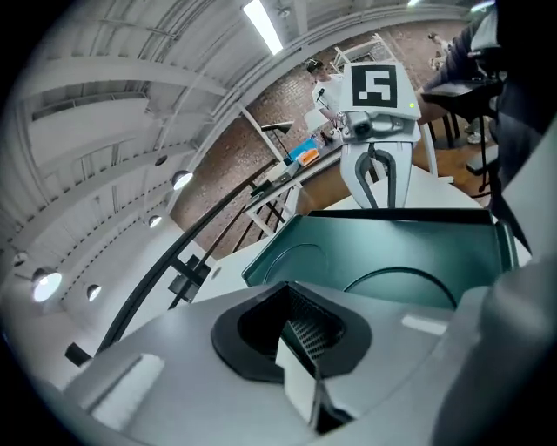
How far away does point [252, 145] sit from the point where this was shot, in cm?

250.2 cm

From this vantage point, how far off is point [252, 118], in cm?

226.0 cm

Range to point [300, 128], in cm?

225.0 cm

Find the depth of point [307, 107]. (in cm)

204.1 cm

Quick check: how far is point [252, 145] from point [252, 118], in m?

0.570 m

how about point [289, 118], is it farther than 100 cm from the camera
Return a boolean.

True

